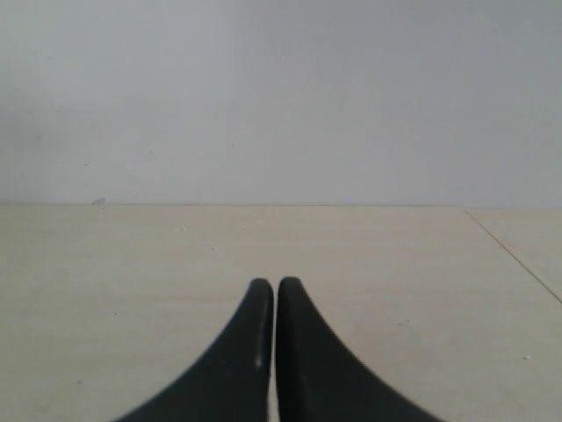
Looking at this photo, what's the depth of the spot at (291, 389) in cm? About 7.9 cm.
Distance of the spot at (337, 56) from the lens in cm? About 60.9 cm.
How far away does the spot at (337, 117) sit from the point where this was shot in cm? About 64.6 cm.
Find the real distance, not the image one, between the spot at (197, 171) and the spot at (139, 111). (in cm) About 12.2 cm.
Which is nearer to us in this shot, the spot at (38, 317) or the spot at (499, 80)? The spot at (38, 317).
